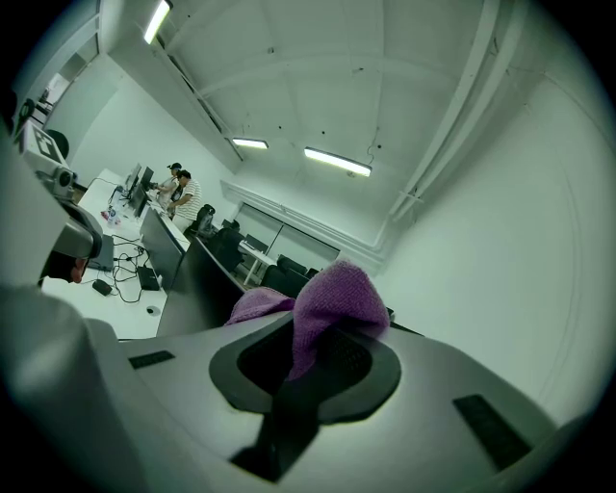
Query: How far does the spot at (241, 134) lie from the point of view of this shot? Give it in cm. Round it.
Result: Close to 360 centimeters.
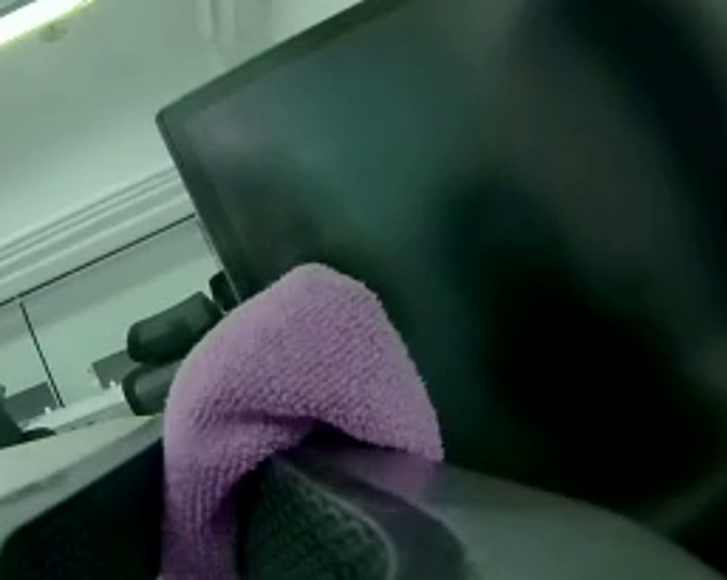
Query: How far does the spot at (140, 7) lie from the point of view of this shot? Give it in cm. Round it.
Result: Close to 243 centimeters.
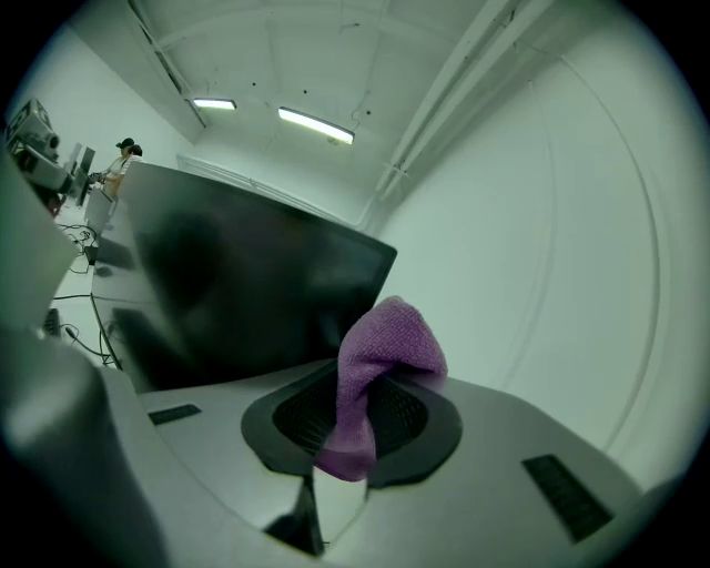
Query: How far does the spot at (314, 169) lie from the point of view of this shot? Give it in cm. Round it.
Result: Close to 319 centimeters.
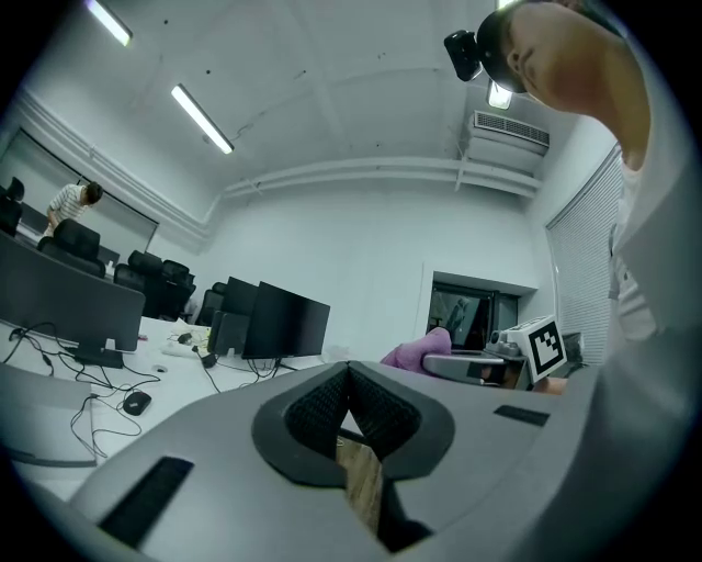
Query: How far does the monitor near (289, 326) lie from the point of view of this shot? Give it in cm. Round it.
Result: Close to 87 centimeters.
